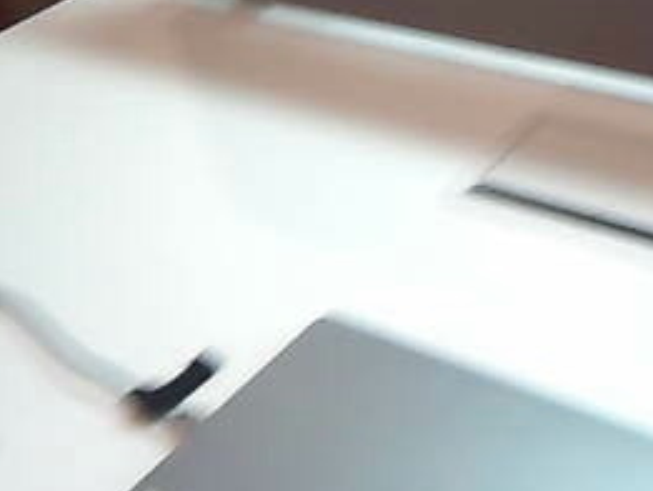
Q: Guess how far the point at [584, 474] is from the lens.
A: Seen from the camera, the point at [584, 474] lies at a depth of 468 mm.
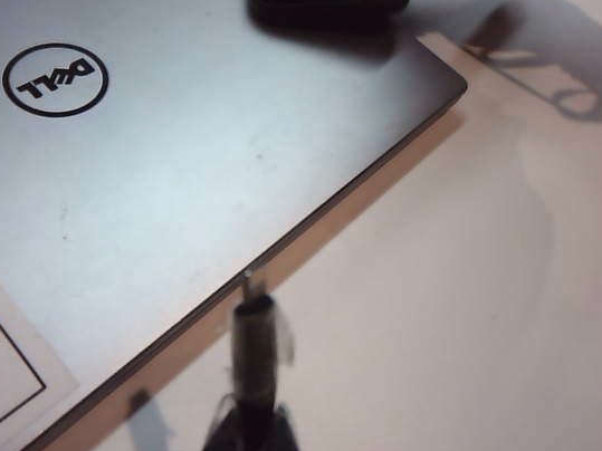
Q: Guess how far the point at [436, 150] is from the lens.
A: Seen from the camera, the point at [436, 150] lies at a depth of 263 mm.
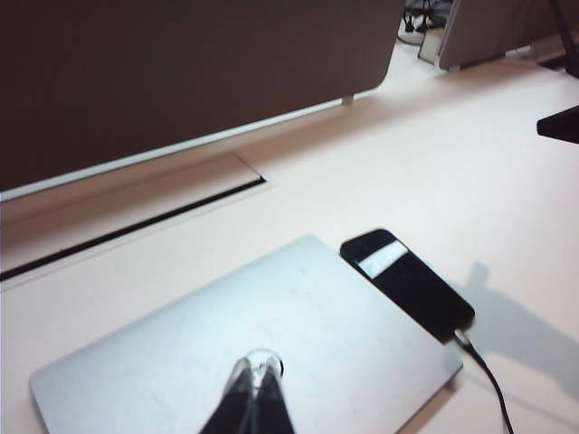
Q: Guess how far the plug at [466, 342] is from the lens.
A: Seen from the camera, the plug at [466, 342] lies at a depth of 439 mm.
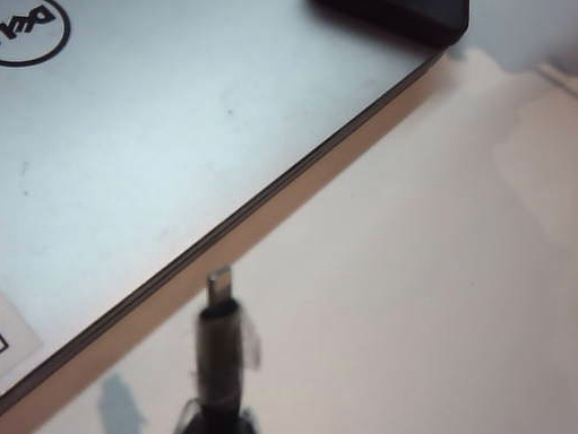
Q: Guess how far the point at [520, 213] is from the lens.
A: Seen from the camera, the point at [520, 213] lies at a depth of 244 mm.
